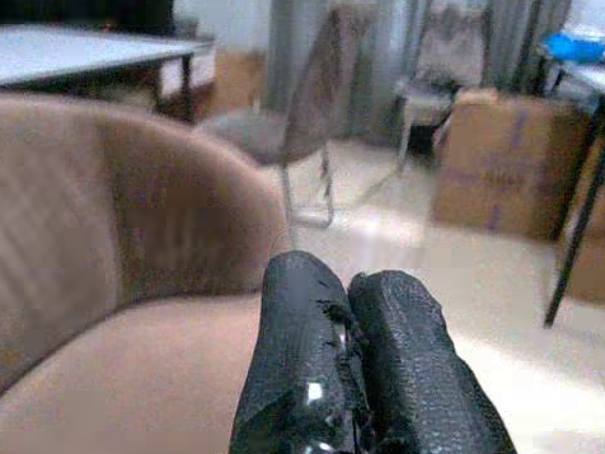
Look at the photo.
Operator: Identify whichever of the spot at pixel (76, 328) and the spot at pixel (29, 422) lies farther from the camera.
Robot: spot at pixel (76, 328)
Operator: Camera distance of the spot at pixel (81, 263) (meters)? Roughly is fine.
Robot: 0.82
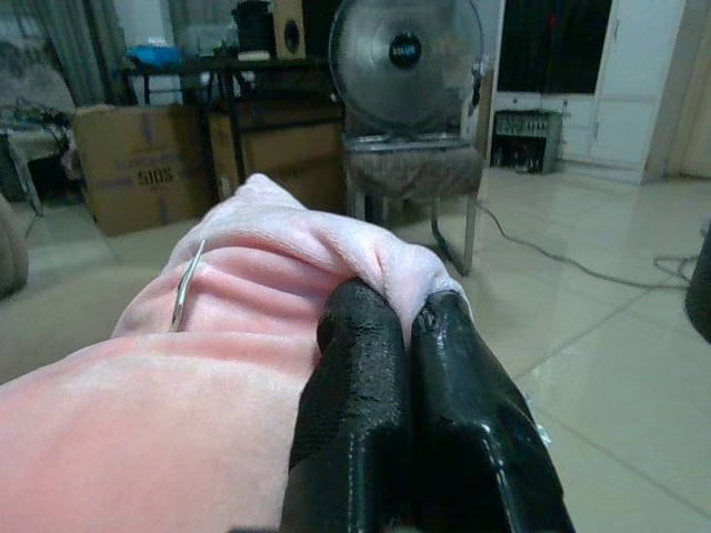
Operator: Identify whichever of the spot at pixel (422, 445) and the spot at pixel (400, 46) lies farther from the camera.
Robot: spot at pixel (400, 46)
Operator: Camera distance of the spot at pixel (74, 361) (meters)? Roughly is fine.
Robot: 0.11
